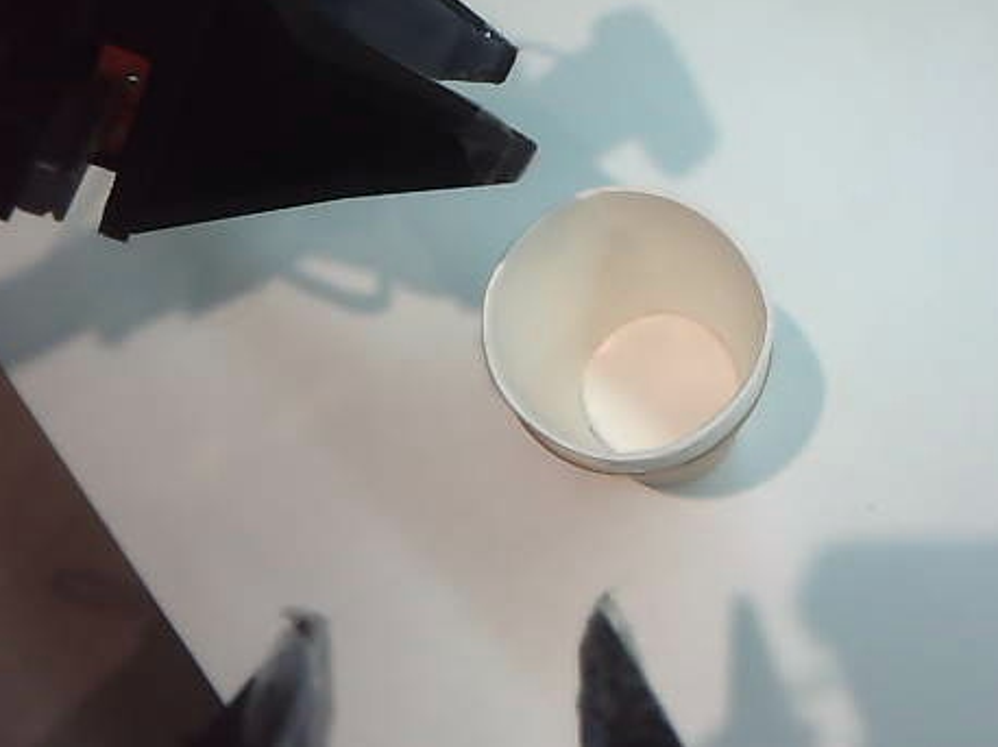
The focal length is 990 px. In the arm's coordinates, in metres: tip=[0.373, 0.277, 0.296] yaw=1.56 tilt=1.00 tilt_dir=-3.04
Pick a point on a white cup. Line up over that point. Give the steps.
White cup: at (624, 308)
Spot straight below the gripper: (670, 685)
Error right in the image ~ -0.010 m
Error up in the image ~ 0.124 m
Image right, in the arm's axes = (cos(yaw), sin(yaw)) = (cos(1.56), sin(1.56)) = (0.011, 1.000)
Image up, in the arm's axes = (-sin(yaw), cos(yaw)) = (-1.000, 0.011)
Move = error right * image right + error up * image up = -0.010 * (0.011, 1.000) + 0.124 * (-1.000, 0.011) = (-0.124, -0.009) m
Target = tip + move = (0.373, 0.277) + (-0.124, -0.009) = (0.249, 0.268) m
Distance to move = sqrt((-0.124)**2 + (-0.009)**2) = 0.124 m
Lined up before the move (within 0.02 m)? 0.124 >= 0.02, so no
